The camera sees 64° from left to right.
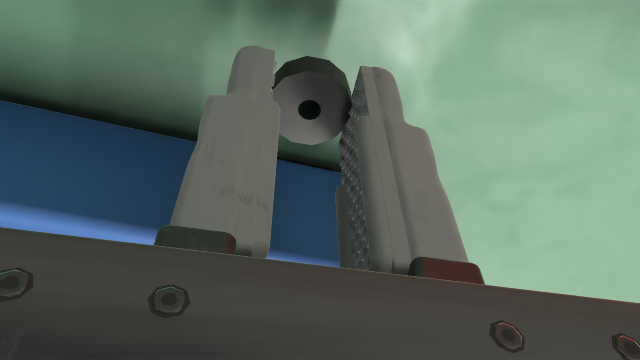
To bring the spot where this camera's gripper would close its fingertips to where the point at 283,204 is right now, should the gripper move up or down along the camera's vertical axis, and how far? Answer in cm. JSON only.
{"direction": "down", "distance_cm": 3.3}

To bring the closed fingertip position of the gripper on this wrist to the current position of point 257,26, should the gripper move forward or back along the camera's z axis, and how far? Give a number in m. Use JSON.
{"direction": "forward", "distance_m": 0.028}

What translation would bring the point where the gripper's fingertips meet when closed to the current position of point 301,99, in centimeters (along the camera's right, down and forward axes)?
(-0.2, 0.1, -0.7)

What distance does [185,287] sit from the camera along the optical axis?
0.06 metres

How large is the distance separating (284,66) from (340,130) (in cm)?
2.5

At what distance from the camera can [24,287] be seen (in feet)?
0.19

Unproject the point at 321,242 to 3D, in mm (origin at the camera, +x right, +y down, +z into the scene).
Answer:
(1, 22, 179)

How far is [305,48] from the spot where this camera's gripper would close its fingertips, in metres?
0.04

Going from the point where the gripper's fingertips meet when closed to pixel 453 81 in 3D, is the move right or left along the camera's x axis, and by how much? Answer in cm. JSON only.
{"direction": "right", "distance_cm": 5.4}

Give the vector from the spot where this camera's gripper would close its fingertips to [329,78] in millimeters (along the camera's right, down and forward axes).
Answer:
(6, -4, -11)

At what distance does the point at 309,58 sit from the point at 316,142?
0.03 meters

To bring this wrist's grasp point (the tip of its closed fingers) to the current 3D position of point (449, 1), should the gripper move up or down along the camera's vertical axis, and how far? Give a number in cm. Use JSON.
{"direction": "up", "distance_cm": 3.7}

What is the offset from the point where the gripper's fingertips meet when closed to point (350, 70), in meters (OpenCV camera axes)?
(0.015, -0.017, 0.040)

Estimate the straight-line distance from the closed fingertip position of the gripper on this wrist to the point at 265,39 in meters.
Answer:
0.04

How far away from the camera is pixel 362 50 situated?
7.33 inches

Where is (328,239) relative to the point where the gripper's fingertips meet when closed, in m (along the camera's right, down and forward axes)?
(0.006, 0.045, 0.030)

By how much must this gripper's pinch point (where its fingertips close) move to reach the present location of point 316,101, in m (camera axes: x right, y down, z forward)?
(0.002, 0.002, -0.006)

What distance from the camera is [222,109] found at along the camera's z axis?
0.11 meters

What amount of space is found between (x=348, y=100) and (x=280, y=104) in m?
0.02

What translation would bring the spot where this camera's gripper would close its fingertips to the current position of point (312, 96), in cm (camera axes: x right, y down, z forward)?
(0.1, 0.0, -0.7)
